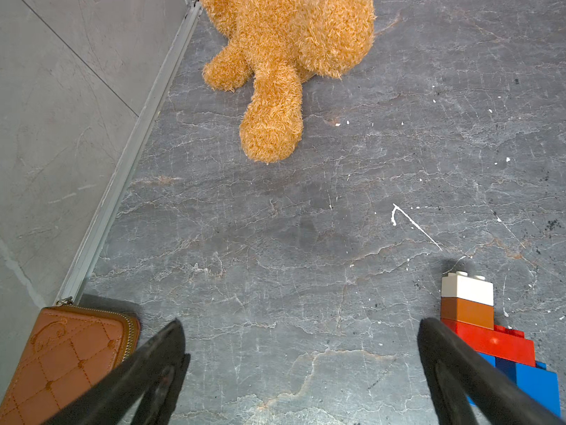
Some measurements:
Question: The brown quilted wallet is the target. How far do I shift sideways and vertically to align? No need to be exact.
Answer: 229 mm to the left, then 140 mm down

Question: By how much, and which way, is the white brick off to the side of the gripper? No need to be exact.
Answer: 152 mm to the right

